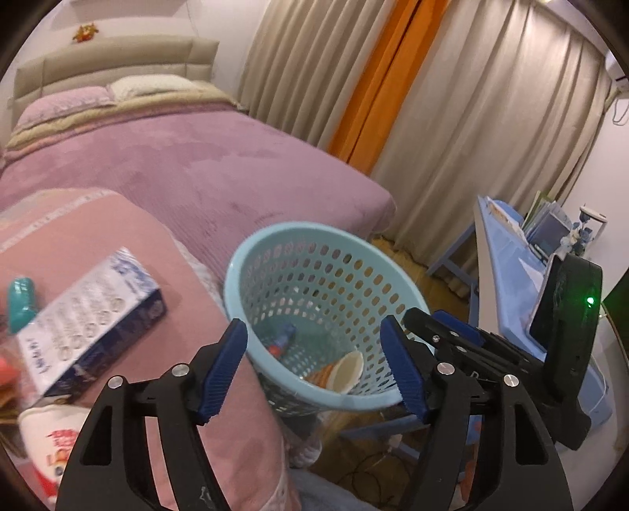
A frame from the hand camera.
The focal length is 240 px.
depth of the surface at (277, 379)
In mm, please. 168 mm.
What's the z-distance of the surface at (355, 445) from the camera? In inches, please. 30.0 in.
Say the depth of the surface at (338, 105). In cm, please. 153.6 cm.
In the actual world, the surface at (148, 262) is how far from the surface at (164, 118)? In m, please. 1.381 m.
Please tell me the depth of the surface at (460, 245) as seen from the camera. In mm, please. 1486 mm.
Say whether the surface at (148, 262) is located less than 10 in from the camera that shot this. Yes.
